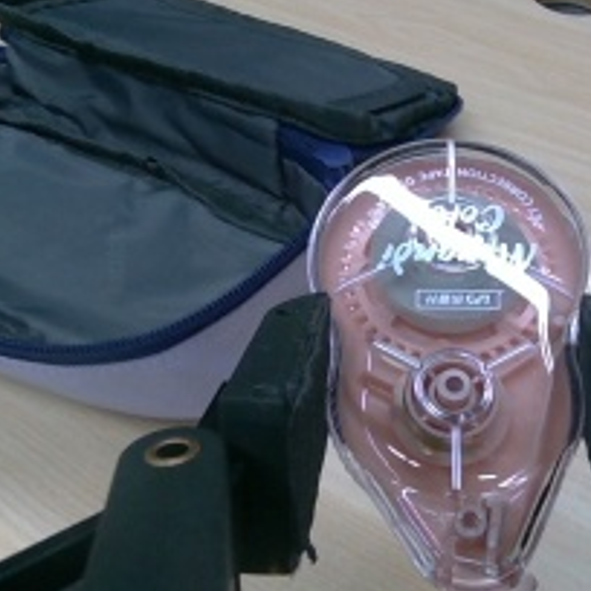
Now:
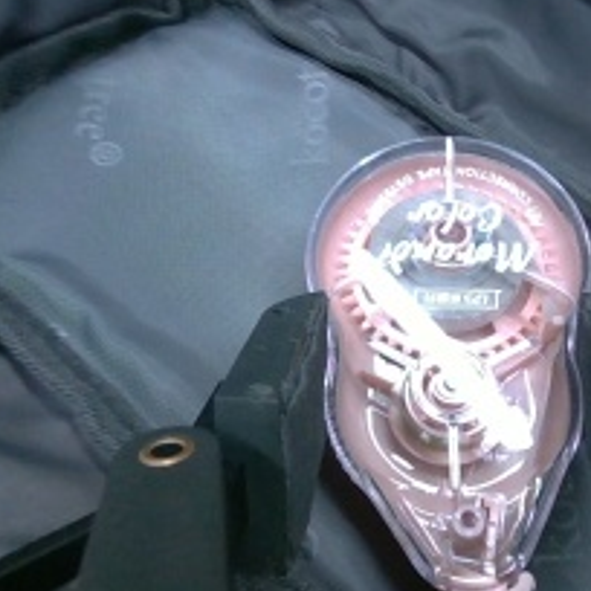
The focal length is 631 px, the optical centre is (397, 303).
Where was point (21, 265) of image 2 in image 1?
out of view
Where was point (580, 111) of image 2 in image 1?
[137, 123]
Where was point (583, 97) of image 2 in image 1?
[136, 116]
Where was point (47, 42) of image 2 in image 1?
out of view
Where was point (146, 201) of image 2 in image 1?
out of view
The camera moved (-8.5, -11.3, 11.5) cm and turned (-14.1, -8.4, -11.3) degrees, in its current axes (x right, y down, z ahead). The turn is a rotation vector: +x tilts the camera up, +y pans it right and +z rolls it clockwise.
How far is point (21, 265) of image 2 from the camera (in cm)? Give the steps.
In image 1: out of view, so can't triangulate
Estimated depth ~ 11.7 cm
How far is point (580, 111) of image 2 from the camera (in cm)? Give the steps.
In image 1: (137, 123)
Lens distortion: small
Without the rotation = (137, 123) rotated by (14.1, 8.4, 11.3) degrees = (274, -91)
Parallax in x = 274 - 580 = -306 px
Pixels from centre = 274 - 397 = -123 px
Depth = (focal length * move right - pixels from centre * move ahead) / parallax = (631 * (-8.5) - (-123) * 11.5) / (-306) = (-5363.5 - (-1414.5)) / (-306) = -3949 / (-306) = 12.9 cm
